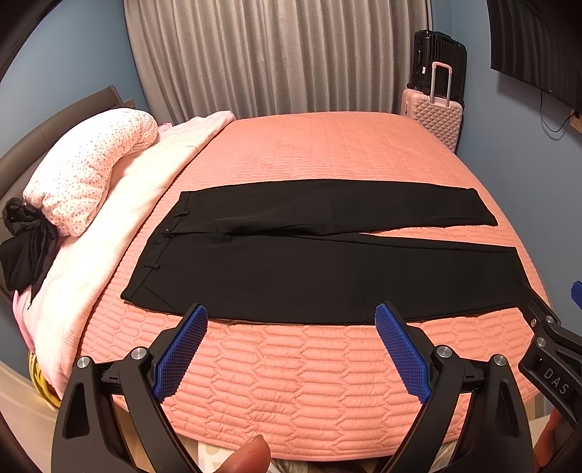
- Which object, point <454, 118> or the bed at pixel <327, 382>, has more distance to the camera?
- Point <454, 118>.
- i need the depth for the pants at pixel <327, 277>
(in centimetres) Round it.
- 39 cm.
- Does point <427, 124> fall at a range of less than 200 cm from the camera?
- Yes.
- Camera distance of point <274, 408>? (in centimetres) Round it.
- 24 cm.
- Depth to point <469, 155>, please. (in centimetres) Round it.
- 104 cm.
